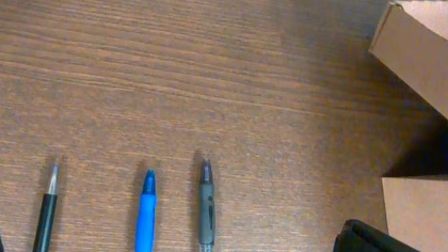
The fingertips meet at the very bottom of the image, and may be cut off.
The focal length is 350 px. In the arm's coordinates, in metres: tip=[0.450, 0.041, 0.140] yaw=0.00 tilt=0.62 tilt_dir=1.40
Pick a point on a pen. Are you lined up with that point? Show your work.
Pen: at (147, 198)
Spot straight below the gripper: (147, 199)
Gap right in the image ≈ 0.000 m
Gap up in the image ≈ 0.001 m
Image right, in the arm's axes = (cos(yaw), sin(yaw)) = (cos(0.00), sin(0.00)) = (1.000, 0.000)
Image up, in the arm's axes = (-sin(yaw), cos(yaw)) = (0.000, 1.000)
Move = gap right · image right + gap up · image up = 0.000 · (1.000, 0.000) + 0.001 · (0.000, 1.000) = (0.000, 0.001) m
New position = tip + move = (0.450, 0.041) + (0.000, 0.001) = (0.450, 0.042) m
Length of the move = √(0.000² + 0.001²) = 0.001 m
Lined up (within 0.02 m)? 0.001 < 0.02, so yes
